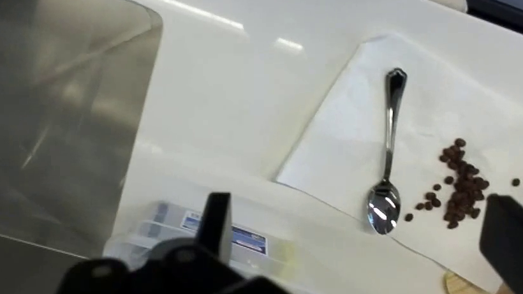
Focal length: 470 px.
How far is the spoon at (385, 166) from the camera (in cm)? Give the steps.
True size ≈ 16.7 cm
Opposite edges: (382, 234), (390, 72)
Apparent size = √((390 − 382)² + (234 − 72)²) = 162 px
Depth = focal length × true size ÷ apparent size = 470 × 16.7 ÷ 162 = 48.5 cm
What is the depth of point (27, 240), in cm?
51.6
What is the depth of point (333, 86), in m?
0.441
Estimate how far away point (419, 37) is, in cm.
42.5
